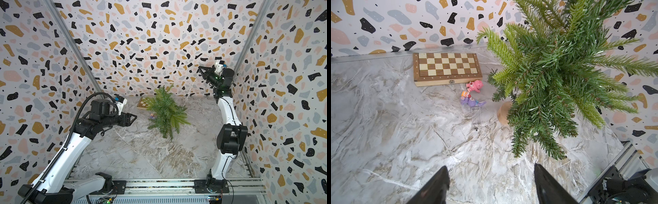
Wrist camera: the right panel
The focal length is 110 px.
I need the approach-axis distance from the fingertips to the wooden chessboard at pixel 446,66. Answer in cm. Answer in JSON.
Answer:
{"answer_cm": 38.8}
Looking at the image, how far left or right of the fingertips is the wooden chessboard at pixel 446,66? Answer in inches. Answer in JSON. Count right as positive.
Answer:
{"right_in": -6.9}
